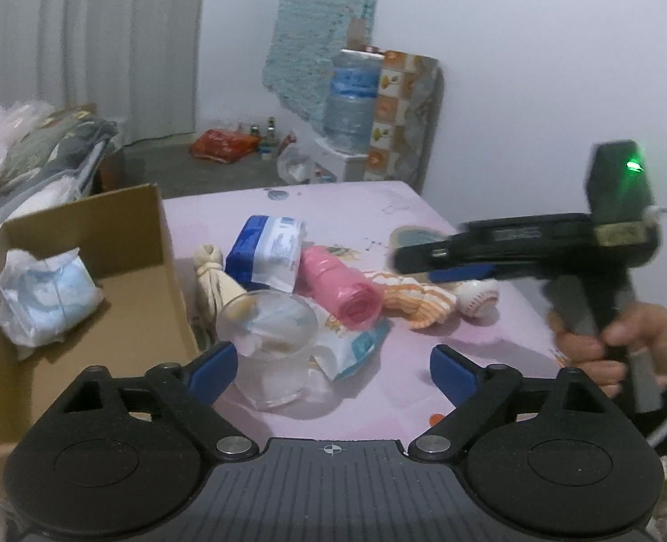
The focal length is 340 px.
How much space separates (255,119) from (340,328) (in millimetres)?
2407

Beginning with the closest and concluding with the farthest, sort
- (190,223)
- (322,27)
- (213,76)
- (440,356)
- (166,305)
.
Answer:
(440,356) → (166,305) → (190,223) → (322,27) → (213,76)

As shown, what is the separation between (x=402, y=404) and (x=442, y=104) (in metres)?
1.050

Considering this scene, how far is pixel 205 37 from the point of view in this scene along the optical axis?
1.955 metres

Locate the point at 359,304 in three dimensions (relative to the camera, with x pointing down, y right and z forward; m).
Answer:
(0.031, 0.024, 0.316)

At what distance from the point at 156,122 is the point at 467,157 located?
246.6 centimetres

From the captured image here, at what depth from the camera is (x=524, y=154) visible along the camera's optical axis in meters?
0.797

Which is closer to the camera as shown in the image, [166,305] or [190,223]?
[166,305]

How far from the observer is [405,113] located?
984mm

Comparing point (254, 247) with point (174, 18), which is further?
point (174, 18)

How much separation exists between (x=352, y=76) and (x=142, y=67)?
2.022 meters

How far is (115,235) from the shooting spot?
33.5 cm

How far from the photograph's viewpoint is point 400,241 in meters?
0.417

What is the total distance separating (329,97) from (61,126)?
949mm

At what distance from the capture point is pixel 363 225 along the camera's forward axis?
0.533 metres

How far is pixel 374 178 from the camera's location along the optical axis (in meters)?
1.153

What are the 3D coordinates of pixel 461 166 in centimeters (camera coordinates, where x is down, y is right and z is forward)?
(-34.5, 42.2, 101.9)

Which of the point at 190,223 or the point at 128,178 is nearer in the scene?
the point at 190,223

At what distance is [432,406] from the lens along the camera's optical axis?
0.919 feet

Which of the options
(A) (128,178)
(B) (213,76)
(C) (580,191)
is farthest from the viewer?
(B) (213,76)

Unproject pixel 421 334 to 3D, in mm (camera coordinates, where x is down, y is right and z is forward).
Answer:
(69, 95, 353)

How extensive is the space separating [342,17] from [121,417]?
1.812m

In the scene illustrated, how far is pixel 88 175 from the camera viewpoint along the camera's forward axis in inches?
25.42
